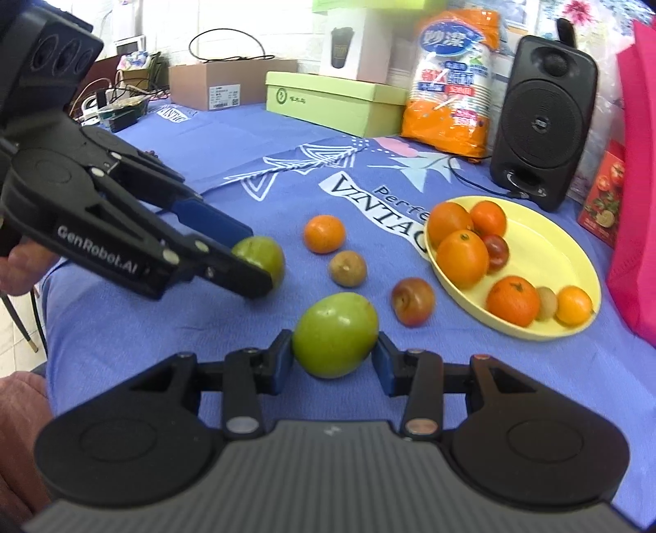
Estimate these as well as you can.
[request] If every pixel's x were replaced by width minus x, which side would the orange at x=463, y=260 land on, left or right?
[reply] left
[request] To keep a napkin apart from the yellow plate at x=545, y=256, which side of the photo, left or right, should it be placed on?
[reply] left
